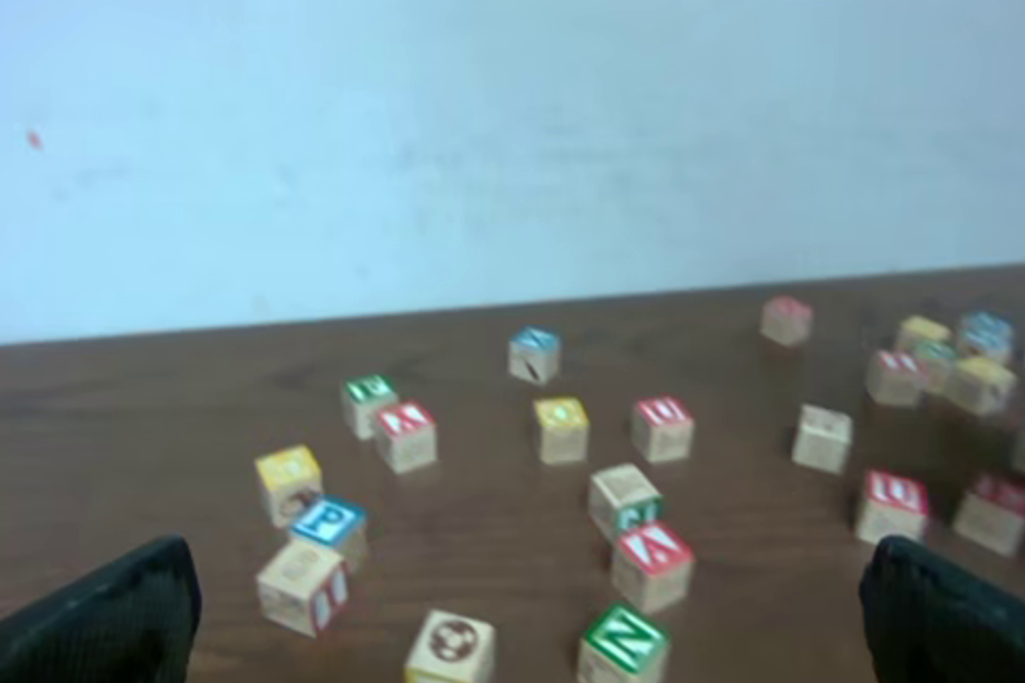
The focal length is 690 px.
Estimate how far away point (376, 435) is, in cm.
45.4
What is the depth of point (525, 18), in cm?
55.0
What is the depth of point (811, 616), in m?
0.354
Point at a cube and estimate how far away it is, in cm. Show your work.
Pixel: (450, 662)
Opposite edges: (410, 656), (490, 676)
Size in the image = √((490 − 410)² + (676 − 656)²) = 82 px
Real size ≈ 3.6 cm
Distance from the camera = focal length × real size ÷ size in the image = 690 × 3.6 ÷ 82 = 30.3 cm
